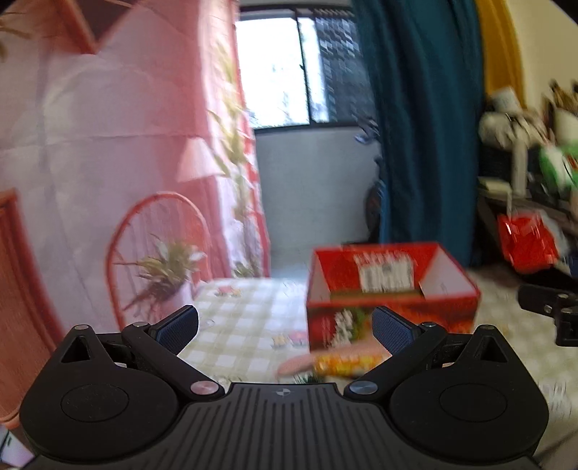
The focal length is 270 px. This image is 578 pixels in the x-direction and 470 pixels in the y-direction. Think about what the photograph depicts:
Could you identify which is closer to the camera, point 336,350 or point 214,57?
point 336,350

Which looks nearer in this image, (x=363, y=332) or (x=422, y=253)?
(x=363, y=332)

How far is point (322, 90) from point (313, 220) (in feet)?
3.85

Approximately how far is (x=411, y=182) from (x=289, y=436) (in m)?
0.71

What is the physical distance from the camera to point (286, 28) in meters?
1.87

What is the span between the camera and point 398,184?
25.82 inches

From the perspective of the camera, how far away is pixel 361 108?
2184mm

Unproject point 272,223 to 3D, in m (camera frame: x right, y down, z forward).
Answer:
(-0.107, -0.174, 2.299)

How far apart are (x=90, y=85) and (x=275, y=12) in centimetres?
235.6

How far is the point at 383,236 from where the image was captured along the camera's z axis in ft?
2.48

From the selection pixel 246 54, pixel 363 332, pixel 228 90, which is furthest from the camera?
pixel 246 54

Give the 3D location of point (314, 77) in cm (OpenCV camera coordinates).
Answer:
(26.6, -148.0, 205.6)

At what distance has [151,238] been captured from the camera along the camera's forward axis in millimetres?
571

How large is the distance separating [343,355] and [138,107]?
2.078 ft

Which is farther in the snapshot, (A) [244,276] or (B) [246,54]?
(B) [246,54]

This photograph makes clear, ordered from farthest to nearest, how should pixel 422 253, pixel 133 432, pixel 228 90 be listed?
pixel 228 90 → pixel 422 253 → pixel 133 432

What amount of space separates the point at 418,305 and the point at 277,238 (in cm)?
197.9

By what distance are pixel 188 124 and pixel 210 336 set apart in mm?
575

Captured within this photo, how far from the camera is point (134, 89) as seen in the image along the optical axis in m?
0.46

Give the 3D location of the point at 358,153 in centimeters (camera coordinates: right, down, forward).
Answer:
(62.2, -76.7, 212.4)

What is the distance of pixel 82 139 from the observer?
359 millimetres

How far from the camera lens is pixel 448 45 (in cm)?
43.6

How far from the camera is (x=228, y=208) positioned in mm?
961
